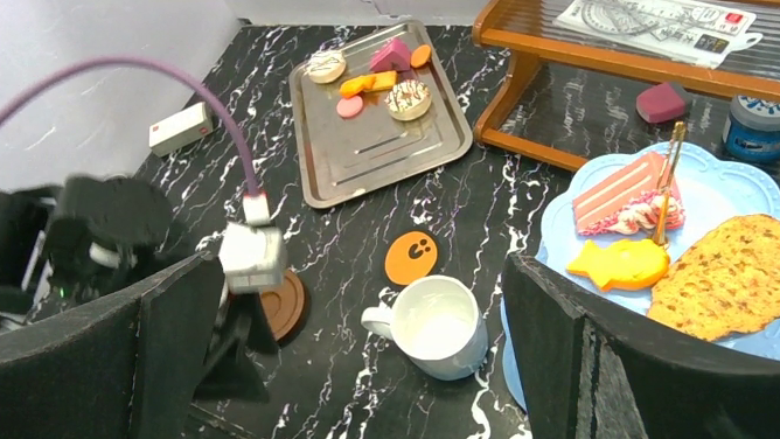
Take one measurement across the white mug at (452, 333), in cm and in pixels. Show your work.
Actual size ≈ 10.7 cm
Edge pixels: (398, 294), (484, 357)
Size in the image = √((484 − 398)² + (357 − 294)²) = 107 px
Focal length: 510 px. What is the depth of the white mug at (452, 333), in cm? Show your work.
Distance = focal length × actual size ÷ size in the image = 510 × 10.7 ÷ 107 = 51.0 cm
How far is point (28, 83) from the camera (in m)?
0.79
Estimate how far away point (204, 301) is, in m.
0.14
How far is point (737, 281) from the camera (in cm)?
29.2
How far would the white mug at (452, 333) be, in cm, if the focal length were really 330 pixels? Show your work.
Distance = focal length × actual size ÷ size in the image = 330 × 10.7 ÷ 107 = 33.0 cm
